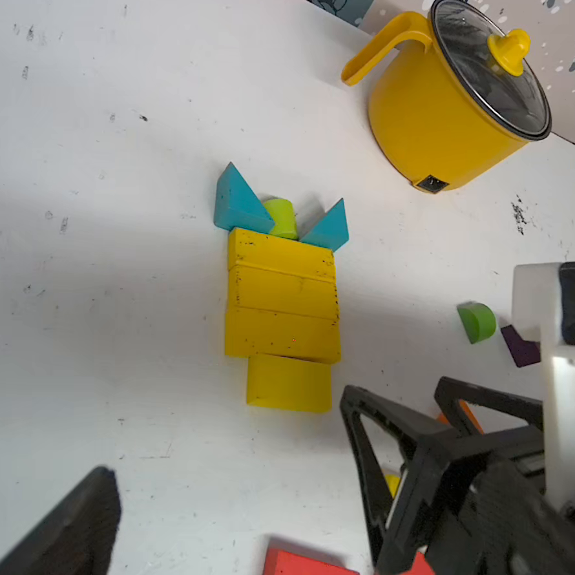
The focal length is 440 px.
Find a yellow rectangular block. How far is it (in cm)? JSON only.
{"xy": [260, 331], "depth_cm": 30.7}
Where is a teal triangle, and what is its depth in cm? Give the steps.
Position in the image: (238, 207)
Edges: (214, 223), (254, 194)
Size in pixels = √((254 − 214)² + (223 − 194)²) = 49 px
Actual size ≈ 3.7 cm
Depth = focal length × actual size ÷ size in pixels = 440 × 3.7 ÷ 49 = 33.2 cm
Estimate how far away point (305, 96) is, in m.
0.471
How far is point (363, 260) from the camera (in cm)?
41.0
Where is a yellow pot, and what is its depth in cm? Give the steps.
Position in the image: (458, 103)
Edges: (407, 12), (496, 163)
Size in pixels = √((496 − 407)² + (163 − 12)²) = 175 px
Actual size ≈ 16.8 cm
Depth = focal length × actual size ÷ size in pixels = 440 × 16.8 ÷ 175 = 42.2 cm
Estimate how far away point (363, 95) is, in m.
0.528
